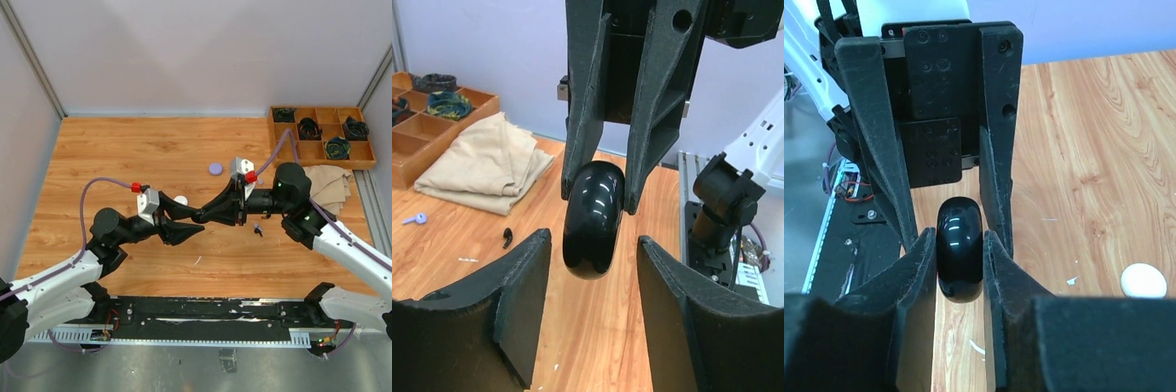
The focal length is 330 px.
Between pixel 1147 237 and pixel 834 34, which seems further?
pixel 1147 237

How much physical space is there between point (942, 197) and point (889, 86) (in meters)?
0.34

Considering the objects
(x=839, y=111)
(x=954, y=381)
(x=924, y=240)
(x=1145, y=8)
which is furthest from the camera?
(x=1145, y=8)

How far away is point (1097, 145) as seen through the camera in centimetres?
54.5

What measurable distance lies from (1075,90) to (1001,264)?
605 millimetres

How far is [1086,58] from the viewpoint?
72.6cm

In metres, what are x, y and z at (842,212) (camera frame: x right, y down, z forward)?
(-0.213, 0.026, 0.510)

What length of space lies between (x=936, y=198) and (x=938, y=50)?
1.168 feet

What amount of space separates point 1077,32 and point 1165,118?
0.26 m

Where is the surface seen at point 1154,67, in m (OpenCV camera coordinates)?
(0.346, -0.254, 0.654)

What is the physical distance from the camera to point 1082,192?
49.3 centimetres

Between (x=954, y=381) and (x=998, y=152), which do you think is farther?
(x=954, y=381)

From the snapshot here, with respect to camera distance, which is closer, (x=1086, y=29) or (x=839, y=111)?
(x=839, y=111)

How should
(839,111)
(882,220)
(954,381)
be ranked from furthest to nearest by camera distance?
(882,220)
(839,111)
(954,381)

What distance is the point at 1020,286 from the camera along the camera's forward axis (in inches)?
3.33

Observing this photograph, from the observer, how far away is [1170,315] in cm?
3.3

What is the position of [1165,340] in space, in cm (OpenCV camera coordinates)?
(1.8, 1.4, 3.2)

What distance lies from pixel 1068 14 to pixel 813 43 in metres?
0.50

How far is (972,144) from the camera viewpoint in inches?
8.42

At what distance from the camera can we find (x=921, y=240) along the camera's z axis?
0.13 metres

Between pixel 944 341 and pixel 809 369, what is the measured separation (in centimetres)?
38.2

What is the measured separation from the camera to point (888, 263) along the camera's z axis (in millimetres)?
453

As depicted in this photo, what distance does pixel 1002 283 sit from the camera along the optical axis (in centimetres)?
8.7
